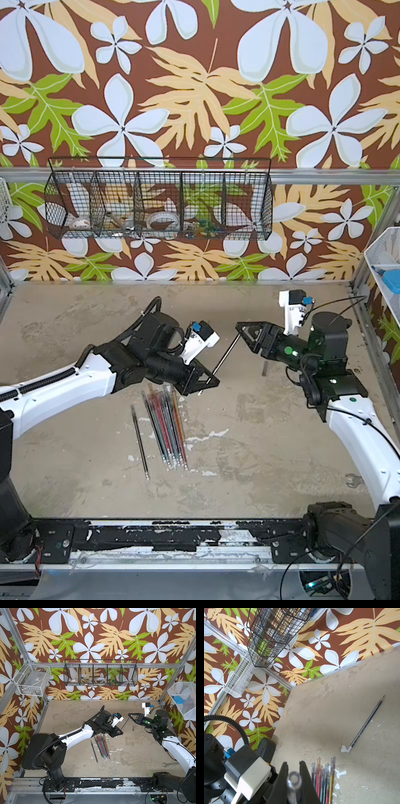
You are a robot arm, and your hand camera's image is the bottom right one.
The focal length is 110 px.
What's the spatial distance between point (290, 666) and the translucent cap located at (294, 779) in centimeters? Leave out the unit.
71.7
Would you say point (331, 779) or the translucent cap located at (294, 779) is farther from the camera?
point (331, 779)
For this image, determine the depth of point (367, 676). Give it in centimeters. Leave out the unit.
41.5
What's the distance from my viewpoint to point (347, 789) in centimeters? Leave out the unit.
30.2
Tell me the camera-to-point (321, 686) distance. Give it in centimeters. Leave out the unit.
59.9
